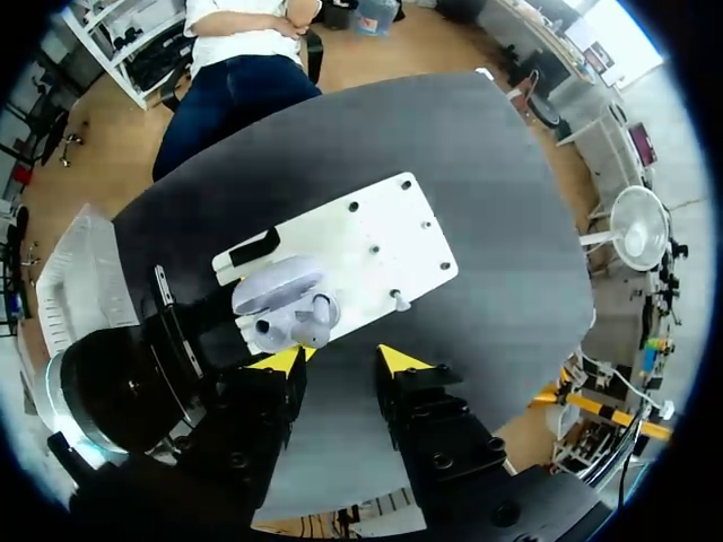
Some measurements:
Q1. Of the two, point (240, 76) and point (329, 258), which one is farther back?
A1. point (240, 76)

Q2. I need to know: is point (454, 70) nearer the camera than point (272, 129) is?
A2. no

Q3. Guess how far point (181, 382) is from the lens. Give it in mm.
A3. 110 millimeters

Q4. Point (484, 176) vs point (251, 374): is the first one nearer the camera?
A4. no

